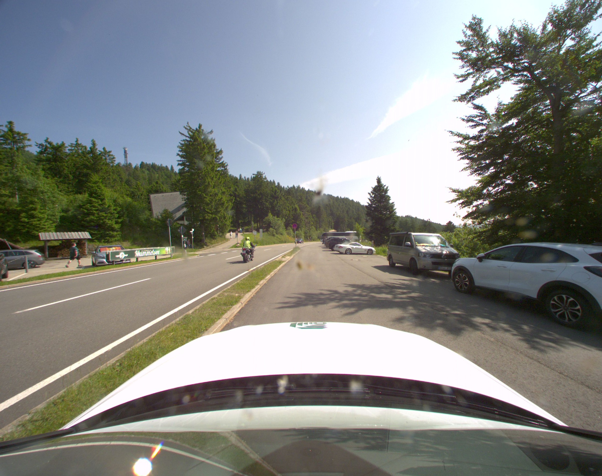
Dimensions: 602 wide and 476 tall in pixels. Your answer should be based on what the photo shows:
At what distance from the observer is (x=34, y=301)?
5.72 metres

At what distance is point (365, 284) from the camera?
7360mm

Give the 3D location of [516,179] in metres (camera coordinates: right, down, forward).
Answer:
(8.25, -2.22, 8.79)

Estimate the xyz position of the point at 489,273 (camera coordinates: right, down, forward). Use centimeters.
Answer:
(474, 93, 581)

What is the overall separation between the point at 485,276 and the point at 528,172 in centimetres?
473

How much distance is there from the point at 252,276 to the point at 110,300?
3.81 meters

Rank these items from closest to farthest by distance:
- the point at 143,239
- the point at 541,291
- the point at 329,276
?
1. the point at 541,291
2. the point at 329,276
3. the point at 143,239

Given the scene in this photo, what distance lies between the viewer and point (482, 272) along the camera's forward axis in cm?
599

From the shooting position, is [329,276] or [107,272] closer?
[329,276]

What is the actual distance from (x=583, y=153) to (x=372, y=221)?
97.1 ft

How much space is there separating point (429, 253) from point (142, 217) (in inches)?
1592

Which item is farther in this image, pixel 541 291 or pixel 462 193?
pixel 462 193

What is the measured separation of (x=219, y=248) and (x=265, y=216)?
133 ft

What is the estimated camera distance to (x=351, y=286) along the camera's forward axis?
723 centimetres

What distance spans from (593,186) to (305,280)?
9.54 metres

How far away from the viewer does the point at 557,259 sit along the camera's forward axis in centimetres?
441

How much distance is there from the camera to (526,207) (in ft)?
25.5

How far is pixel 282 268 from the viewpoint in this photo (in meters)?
11.7

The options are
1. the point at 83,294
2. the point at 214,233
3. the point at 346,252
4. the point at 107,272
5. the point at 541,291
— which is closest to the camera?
the point at 541,291

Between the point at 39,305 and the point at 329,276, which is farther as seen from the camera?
the point at 329,276

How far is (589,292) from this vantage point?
3665mm

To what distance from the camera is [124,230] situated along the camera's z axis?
3227 cm

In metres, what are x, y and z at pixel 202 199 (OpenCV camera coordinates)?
(-15.92, -5.59, 34.81)
